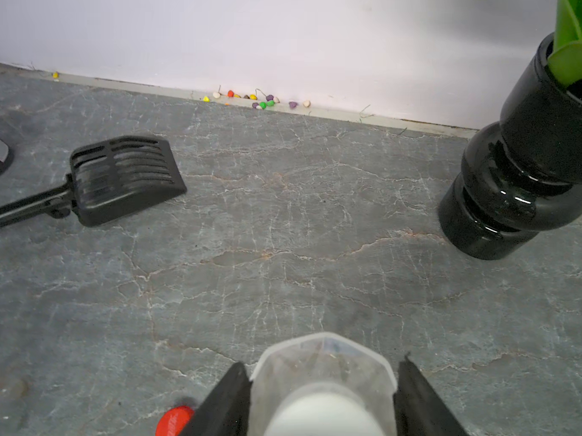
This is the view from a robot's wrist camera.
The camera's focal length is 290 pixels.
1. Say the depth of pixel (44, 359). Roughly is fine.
Around 29 cm
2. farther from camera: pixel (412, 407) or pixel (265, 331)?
Pixel (265, 331)
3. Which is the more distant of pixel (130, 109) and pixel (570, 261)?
Pixel (130, 109)
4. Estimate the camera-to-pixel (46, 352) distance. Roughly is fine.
Around 29 cm
